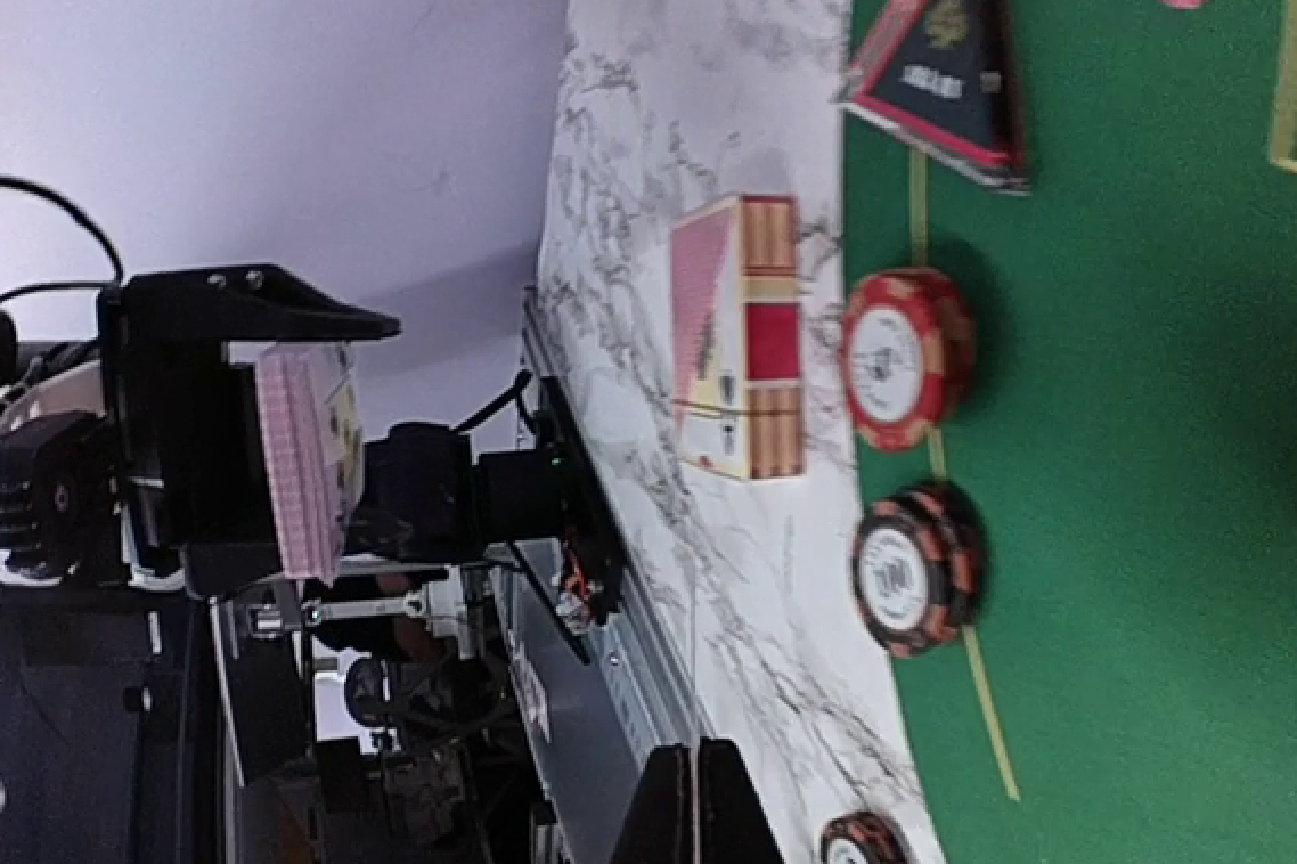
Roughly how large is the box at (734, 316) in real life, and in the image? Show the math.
Physical span: about 8.9 cm
Opposite edges: (730, 197), (740, 477)
Span in pixels = sqrt((740 - 730)^2 + (477 - 197)^2) = 280 px
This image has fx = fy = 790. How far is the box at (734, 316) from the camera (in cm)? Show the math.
Distance = focal length * physical span / span in pixels = 790 * 8.9 / 280 = 25.1 cm
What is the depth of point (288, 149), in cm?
54.5
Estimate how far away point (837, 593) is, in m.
0.232
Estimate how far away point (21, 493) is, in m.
0.138
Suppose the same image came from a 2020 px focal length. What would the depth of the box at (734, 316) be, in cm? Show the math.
Distance = focal length * physical span / span in pixels = 2020 * 8.9 / 280 = 64.2 cm
